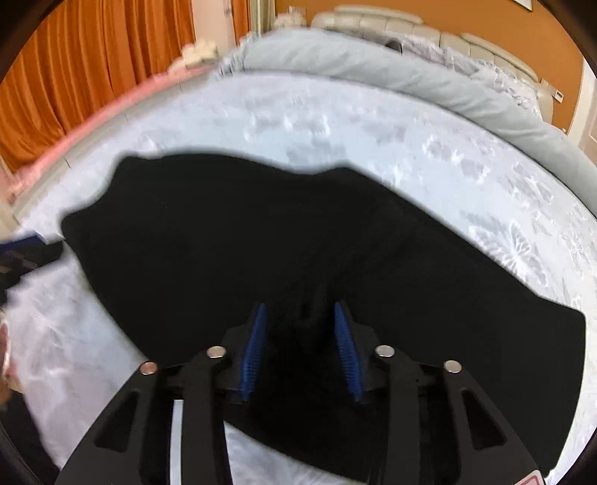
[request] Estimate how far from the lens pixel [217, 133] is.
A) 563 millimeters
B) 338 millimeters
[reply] B) 338 millimeters
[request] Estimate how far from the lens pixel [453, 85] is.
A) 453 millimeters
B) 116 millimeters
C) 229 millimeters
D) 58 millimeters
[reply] A) 453 millimeters
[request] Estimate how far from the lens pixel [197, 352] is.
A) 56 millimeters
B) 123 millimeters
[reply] B) 123 millimeters
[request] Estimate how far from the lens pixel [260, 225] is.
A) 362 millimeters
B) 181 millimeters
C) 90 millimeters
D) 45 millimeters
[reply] B) 181 millimeters
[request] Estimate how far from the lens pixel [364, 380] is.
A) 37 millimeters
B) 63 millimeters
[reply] B) 63 millimeters
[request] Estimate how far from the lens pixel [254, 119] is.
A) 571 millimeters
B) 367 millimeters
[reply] B) 367 millimeters
